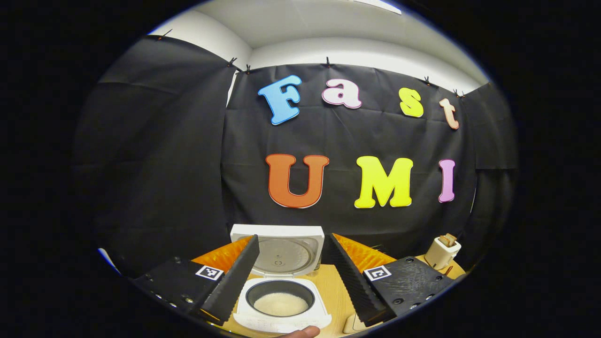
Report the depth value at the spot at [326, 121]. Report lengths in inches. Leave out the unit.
26.9
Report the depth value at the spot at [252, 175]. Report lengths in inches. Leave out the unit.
27.7
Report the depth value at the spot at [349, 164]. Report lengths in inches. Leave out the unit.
26.1
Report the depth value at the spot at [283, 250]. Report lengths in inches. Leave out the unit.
12.2
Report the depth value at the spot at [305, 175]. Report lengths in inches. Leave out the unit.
27.0
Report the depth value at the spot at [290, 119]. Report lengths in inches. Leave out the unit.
27.9
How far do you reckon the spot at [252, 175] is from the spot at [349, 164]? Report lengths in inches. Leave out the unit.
18.3
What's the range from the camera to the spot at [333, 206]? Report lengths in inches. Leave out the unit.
26.0
